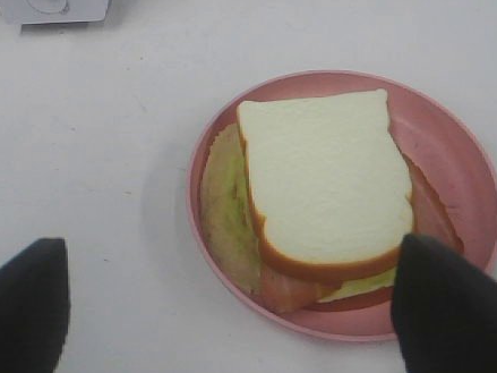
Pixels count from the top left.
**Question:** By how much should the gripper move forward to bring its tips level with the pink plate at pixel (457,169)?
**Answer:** 0.27 metres

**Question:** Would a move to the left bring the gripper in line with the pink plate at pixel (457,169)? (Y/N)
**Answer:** N

